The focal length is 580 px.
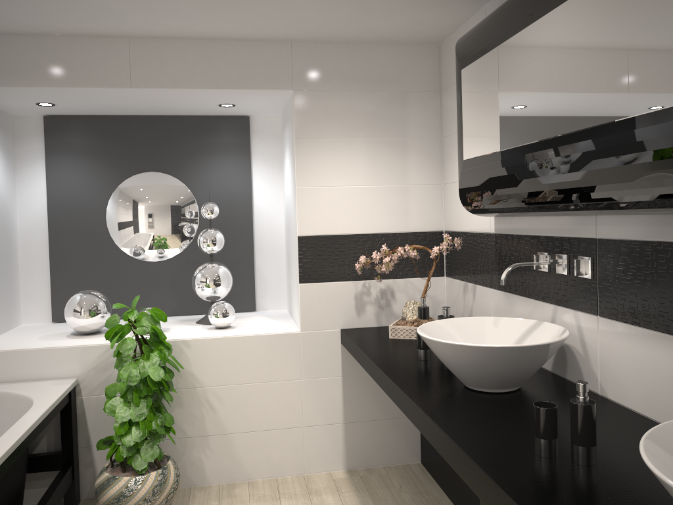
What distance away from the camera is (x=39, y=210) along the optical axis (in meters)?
3.92

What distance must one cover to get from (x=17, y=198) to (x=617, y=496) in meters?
3.86

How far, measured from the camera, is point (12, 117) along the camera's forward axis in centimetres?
387

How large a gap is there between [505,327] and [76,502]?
242 centimetres

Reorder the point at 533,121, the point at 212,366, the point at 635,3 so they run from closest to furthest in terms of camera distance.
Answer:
the point at 635,3
the point at 533,121
the point at 212,366

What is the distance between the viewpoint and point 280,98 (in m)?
3.59

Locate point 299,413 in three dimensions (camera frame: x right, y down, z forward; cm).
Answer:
(-22, 105, 340)

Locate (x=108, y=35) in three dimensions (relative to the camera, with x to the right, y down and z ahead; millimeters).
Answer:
(-1240, -1075, 3171)

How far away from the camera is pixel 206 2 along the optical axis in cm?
273

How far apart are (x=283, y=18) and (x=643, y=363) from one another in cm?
226

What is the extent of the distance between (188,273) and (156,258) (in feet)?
0.78

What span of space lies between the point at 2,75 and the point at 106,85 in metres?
0.53

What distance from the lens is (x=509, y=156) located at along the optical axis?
214 cm

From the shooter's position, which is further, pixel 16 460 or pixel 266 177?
pixel 266 177

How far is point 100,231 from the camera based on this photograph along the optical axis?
13.0 ft

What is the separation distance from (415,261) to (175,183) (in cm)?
175

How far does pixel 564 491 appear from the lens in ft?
4.48

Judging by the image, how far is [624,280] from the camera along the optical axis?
192cm

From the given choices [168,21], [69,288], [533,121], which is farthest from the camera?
[69,288]

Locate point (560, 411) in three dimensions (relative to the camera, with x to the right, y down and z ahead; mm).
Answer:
(733, 585, 1909)

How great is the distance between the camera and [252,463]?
3.36 meters

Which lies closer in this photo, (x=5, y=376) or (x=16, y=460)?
(x=16, y=460)

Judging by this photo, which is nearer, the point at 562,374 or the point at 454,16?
the point at 562,374
